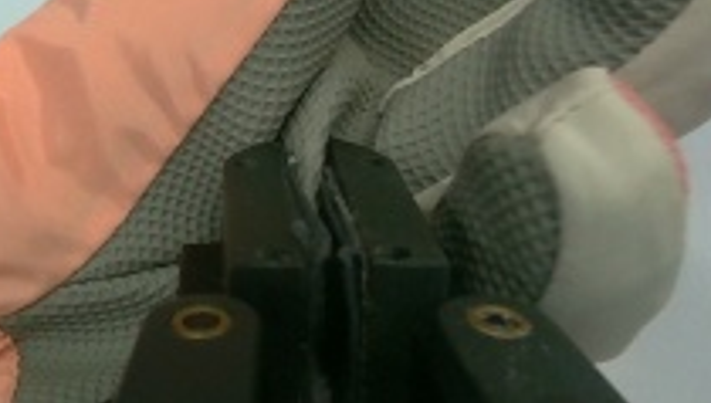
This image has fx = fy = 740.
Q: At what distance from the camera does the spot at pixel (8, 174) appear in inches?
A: ~4.7 inches
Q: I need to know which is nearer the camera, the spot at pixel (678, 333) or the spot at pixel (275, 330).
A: The spot at pixel (275, 330)
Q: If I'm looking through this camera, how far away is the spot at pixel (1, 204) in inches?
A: ~4.7 inches
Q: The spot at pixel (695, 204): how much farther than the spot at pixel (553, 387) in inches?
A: ~3.3 inches
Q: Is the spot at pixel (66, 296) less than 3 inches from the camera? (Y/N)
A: N
